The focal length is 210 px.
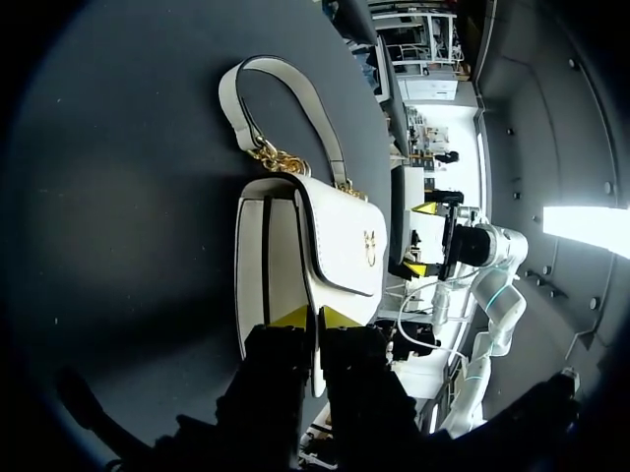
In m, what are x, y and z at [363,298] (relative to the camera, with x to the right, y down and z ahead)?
(0.039, 0.051, 0.156)

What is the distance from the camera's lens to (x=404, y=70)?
3017 mm

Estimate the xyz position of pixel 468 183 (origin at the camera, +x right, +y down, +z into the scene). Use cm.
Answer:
(385.7, -127.3, 409.1)

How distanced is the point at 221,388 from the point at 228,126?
17.7 cm

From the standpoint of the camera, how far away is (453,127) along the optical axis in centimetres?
405.9

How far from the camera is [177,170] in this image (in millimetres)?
85

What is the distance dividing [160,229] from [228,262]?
49 mm

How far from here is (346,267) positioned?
0.13 metres

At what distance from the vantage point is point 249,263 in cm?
12.3

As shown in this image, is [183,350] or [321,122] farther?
[321,122]

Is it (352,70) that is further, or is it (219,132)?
(352,70)

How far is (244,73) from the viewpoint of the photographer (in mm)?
108

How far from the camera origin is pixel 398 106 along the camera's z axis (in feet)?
4.24

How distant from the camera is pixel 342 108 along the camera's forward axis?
0.27 metres

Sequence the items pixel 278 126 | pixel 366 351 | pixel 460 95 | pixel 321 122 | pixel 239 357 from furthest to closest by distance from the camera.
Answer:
pixel 460 95
pixel 321 122
pixel 278 126
pixel 239 357
pixel 366 351

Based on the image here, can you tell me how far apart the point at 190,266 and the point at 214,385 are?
8.6cm

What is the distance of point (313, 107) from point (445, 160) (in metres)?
5.17

